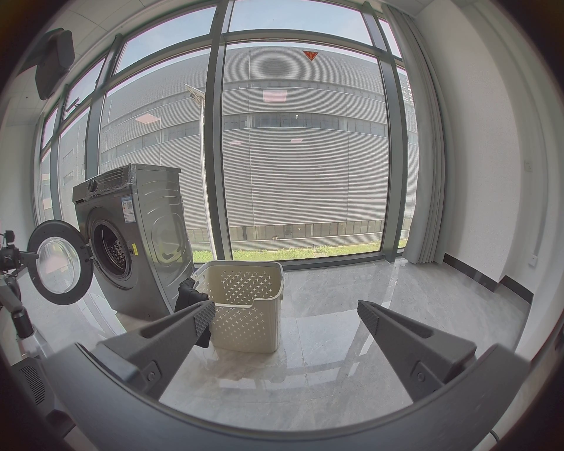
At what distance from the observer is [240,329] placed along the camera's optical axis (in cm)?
50.2

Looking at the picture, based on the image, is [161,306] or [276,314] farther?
[161,306]

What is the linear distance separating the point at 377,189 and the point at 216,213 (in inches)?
51.41

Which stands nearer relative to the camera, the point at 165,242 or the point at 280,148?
the point at 165,242

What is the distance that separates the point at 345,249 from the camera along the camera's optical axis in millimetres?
1313

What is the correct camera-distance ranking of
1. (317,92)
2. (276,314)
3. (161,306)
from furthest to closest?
(317,92) > (161,306) > (276,314)

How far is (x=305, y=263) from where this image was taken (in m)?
1.263

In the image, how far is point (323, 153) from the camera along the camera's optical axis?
42.02 inches

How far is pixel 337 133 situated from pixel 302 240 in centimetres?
90.4

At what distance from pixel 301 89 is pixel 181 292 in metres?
1.443

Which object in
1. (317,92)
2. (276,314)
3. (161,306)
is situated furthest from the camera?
(317,92)

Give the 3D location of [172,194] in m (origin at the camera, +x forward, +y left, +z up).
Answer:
(0.736, 0.624, 0.171)

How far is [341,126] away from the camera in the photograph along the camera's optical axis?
1019mm

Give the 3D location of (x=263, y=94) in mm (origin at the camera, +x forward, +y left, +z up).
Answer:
(905, 141, 962)

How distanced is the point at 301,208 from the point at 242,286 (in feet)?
2.336

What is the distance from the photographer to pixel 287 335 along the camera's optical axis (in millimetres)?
649

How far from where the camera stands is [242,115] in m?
0.940

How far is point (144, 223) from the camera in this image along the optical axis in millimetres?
519

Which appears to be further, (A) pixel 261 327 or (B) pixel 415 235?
(B) pixel 415 235

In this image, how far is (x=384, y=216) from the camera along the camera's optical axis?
1252 mm

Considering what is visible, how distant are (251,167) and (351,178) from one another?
783mm

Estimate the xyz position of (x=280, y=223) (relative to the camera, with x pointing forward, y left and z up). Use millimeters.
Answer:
(1183, 16, 17)

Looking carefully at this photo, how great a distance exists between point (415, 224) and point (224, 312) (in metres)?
1.485
